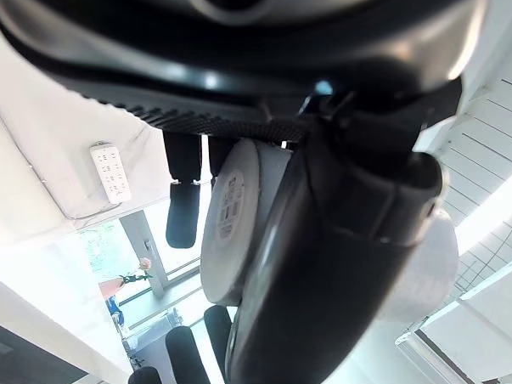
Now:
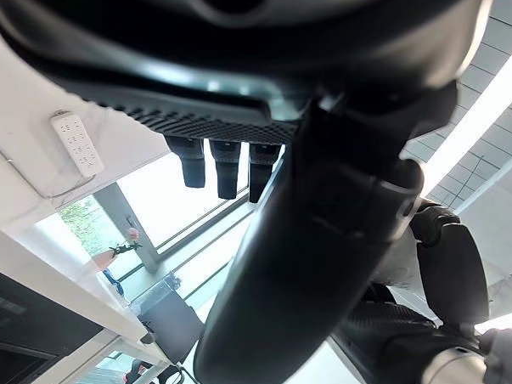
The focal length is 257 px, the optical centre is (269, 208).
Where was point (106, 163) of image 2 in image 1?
[134, 193]
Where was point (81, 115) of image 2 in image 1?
[119, 147]
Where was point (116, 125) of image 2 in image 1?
[150, 159]
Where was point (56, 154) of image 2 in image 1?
[89, 179]
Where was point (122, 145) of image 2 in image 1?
[153, 178]
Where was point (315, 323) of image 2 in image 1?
on the gripper
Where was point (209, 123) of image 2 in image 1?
on the gripper
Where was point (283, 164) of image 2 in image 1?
on the gripper
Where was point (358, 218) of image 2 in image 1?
on the gripper
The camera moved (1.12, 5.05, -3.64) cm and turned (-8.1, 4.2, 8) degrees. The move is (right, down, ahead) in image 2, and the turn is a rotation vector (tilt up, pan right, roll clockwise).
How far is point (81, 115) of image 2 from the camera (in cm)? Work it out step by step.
Same point in image 1: (119, 147)
Lens distortion: small
With the camera's turn undone = (119, 147) rotated by (8.1, -4.2, -8) degrees = (75, 128)
Disparity in y = 128 - 115 = 13 px
Pixels from centre = 128 - 208 = -80 px
Depth = (focal length × move down - pixels from centre × move ahead) / disparity = (257 × 5.05 - (-80) × (-3.64)) / 13 = (1297.85 - 291.2) / 13 = 1006.65 / 13 = 77.4 cm
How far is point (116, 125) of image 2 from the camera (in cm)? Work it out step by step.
Same point in image 1: (150, 159)
Lens distortion: small
With the camera's turn undone = (150, 159) rotated by (8.1, -4.2, -8) degrees = (113, 137)
Disparity in y = 137 - 125 = 12 px
Pixels from centre = 137 - 208 = -71 px
Depth = (focal length × move down - pixels from centre × move ahead) / disparity = (257 × 5.05 - (-71) × (-3.64)) / 12 = (1297.85 - 258.44) / 12 = 1039.41 / 12 = 86.6 cm
